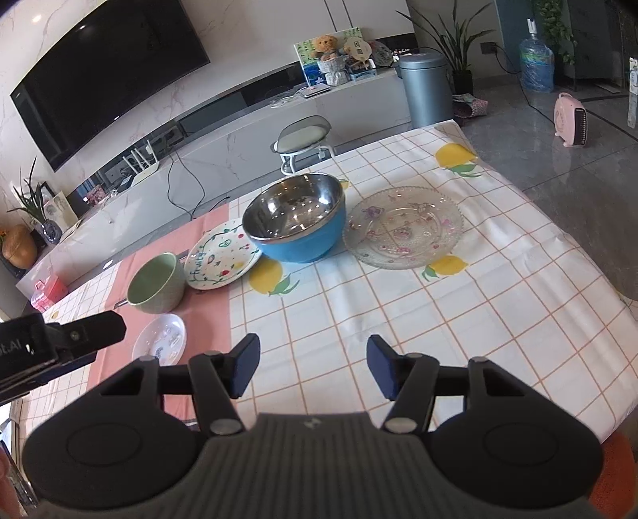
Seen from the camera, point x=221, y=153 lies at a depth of 53.5 in.
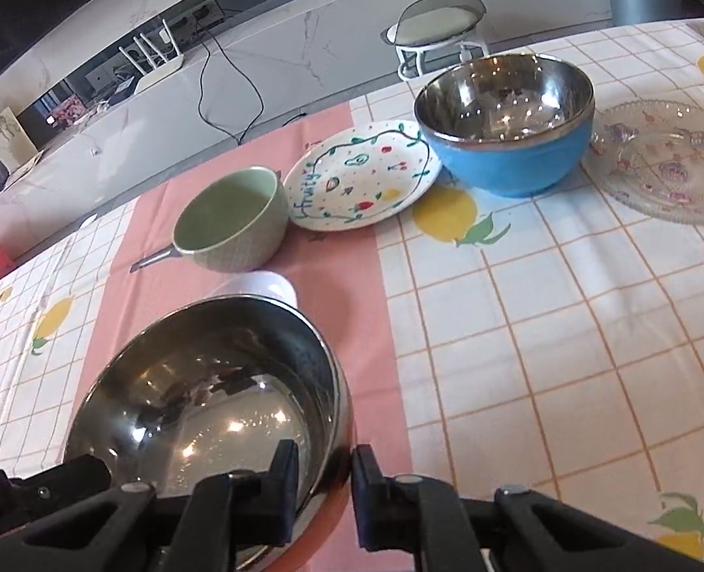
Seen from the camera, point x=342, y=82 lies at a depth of 56.2 in.
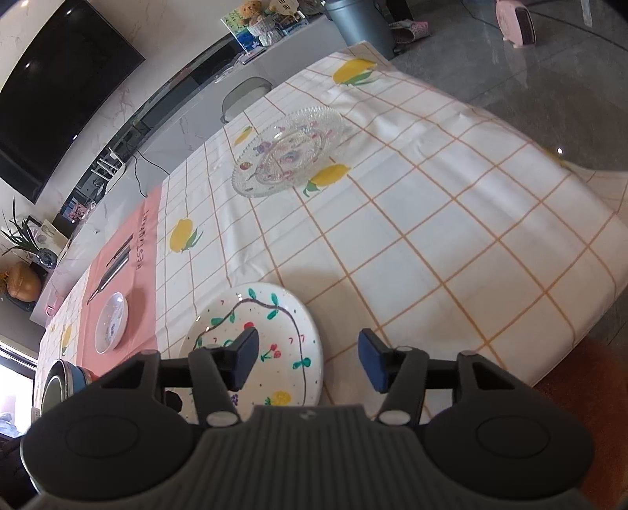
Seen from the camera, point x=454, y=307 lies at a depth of 6.2 in.
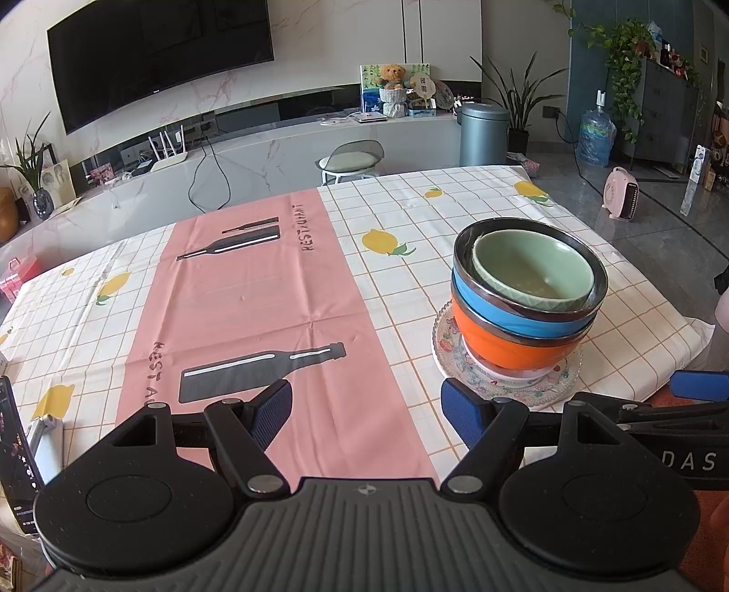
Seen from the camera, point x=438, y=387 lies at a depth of 11.0 in.
